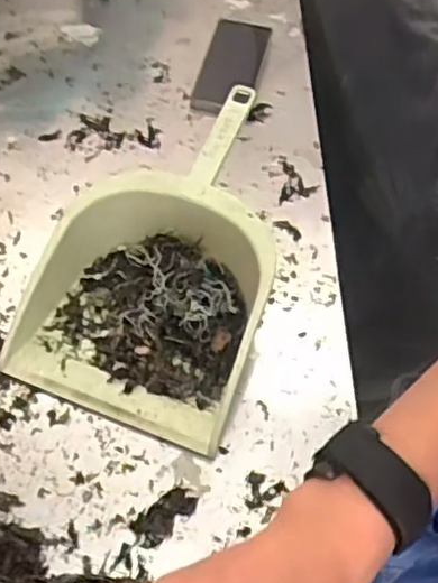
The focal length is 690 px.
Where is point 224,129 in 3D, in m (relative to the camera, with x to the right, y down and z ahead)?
(0.004, -0.159, 0.698)

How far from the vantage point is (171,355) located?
2.174 feet

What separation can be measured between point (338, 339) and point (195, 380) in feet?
0.501

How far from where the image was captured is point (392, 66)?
0.985 metres

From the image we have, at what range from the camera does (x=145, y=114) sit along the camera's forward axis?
0.870 meters

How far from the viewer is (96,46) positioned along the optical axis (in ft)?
3.115

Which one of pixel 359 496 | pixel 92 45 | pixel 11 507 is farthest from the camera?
pixel 92 45

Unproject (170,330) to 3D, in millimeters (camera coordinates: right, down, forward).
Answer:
(-48, 38, 669)

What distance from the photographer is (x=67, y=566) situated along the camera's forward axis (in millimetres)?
553

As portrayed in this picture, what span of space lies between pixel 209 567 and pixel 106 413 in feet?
1.205

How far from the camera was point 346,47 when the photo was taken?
41.10 inches

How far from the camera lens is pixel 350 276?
45.86 inches

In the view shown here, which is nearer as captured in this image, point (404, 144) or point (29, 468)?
point (29, 468)

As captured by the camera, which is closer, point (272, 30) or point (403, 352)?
point (272, 30)

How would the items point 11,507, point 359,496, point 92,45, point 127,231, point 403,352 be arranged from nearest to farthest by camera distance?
point 359,496 < point 11,507 < point 127,231 < point 92,45 < point 403,352

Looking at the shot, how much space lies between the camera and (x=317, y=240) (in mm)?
769

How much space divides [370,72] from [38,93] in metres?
0.465

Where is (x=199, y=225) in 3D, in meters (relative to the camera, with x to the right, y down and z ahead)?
(-0.020, -0.064, 0.683)

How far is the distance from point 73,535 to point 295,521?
33.4 cm

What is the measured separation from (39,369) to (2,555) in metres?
0.175

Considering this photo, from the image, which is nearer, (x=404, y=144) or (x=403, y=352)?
(x=404, y=144)

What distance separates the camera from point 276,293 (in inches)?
28.46

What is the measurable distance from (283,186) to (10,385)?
0.383 metres
